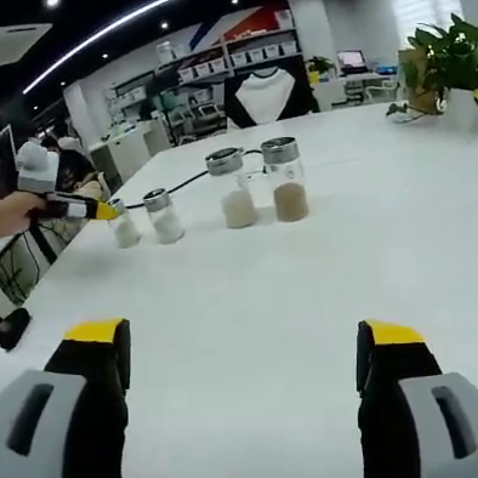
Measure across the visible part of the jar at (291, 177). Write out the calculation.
Actual size ≈ 4.6 cm
Edges: (272, 182), (302, 175)
Size in the image = √((302 - 272)² + (182 - 175)²) = 31 px
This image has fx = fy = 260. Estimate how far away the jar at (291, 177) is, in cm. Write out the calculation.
Depth = focal length · actual size / size in the image = 260 · 4.6 / 31 = 38.6 cm
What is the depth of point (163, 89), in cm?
339.0
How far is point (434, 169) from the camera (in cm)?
40.6
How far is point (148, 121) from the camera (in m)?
3.842
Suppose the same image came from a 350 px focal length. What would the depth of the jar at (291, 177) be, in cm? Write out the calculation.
Depth = focal length · actual size / size in the image = 350 · 4.6 / 31 = 51.9 cm
